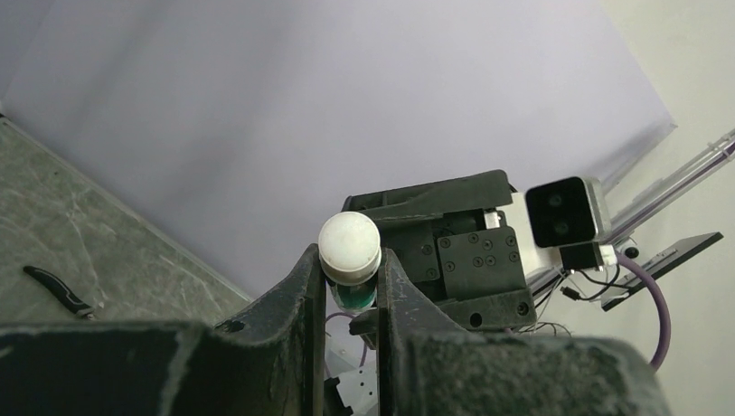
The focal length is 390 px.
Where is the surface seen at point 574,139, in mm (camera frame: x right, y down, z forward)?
(422, -139, 785)

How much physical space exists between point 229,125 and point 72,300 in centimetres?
37.7

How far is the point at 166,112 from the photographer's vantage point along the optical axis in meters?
0.73

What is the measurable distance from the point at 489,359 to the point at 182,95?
0.80 metres

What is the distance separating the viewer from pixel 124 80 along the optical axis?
709 millimetres

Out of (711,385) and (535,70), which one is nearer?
(535,70)

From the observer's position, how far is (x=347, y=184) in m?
0.79

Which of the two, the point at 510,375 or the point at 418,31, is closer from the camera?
the point at 510,375

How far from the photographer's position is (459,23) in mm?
682

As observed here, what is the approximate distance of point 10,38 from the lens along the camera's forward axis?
64.7 cm

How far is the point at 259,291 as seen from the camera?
0.86 metres

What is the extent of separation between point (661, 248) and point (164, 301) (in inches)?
45.99

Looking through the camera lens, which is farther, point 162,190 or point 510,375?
point 162,190

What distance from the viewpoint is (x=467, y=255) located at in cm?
24.0

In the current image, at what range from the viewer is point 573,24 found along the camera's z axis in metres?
0.69

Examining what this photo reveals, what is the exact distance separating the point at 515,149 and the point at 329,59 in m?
0.41

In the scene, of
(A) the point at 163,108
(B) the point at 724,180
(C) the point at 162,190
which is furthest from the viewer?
(B) the point at 724,180

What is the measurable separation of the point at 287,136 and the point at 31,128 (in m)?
0.50

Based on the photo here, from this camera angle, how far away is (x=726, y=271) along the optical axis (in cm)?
102.7

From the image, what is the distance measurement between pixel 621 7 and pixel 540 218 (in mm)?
728

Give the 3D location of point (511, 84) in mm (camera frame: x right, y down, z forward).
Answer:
(271, -232, 729)

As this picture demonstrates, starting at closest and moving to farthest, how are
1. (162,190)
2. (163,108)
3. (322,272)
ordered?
(322,272)
(163,108)
(162,190)

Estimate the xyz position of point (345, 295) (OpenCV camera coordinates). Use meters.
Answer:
(-0.007, 0.028, 0.127)
